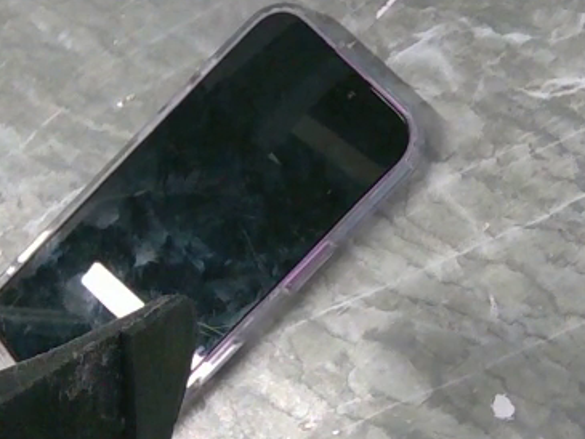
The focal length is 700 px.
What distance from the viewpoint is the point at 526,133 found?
0.210m

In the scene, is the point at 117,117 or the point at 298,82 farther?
the point at 117,117

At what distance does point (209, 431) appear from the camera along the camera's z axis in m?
0.227

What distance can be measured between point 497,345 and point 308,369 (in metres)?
0.060

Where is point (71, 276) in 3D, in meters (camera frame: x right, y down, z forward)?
(-0.070, 0.019, 0.243)

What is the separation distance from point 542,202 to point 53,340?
163mm

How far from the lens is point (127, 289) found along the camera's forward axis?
23.5 cm

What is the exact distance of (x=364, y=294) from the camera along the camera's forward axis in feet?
0.717

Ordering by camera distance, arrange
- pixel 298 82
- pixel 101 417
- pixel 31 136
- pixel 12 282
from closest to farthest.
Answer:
pixel 101 417 < pixel 298 82 < pixel 12 282 < pixel 31 136

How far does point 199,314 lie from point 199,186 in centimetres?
4.1

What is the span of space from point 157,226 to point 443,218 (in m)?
0.092

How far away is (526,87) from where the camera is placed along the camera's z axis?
213 millimetres

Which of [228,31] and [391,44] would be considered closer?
[391,44]

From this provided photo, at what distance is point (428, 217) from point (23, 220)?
14.5 centimetres

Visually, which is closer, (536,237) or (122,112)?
(536,237)

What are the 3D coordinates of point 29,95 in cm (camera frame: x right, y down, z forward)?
(-9.4, -4.5, 27.5)

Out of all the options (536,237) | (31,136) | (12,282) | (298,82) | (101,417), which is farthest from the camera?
(31,136)

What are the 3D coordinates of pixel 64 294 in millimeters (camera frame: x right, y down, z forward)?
(-72, 24, 243)

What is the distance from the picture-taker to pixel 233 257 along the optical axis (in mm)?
224

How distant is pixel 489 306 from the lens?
0.205m

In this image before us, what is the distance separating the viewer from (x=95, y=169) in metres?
0.260

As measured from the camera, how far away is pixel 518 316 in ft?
0.660
